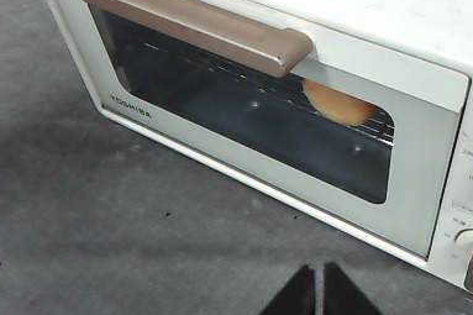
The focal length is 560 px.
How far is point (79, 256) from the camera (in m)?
0.41
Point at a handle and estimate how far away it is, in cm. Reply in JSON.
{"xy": [234, 36], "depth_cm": 27.0}
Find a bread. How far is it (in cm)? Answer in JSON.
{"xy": [343, 108], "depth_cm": 33.5}
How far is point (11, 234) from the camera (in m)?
0.43
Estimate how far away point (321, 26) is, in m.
0.26
